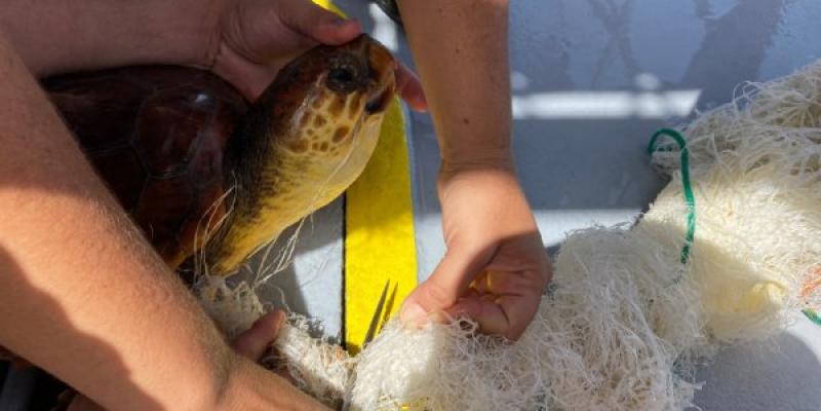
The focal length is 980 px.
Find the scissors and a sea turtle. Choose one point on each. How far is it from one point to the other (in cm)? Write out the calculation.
Scissors: at (381, 311), depth ≈ 95.1 cm
Sea turtle: at (228, 146), depth ≈ 92.9 cm
Difference in the image plane ≈ 21.4 cm
Depth difference = 95.1 − 92.9 = 2.2 cm
Total distance = √(difference in the image plane² + depth difference²) = √(21.4² + 2.2²) = 21.5 cm
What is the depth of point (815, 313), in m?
0.961
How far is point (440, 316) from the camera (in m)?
0.807
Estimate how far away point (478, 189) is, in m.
0.831
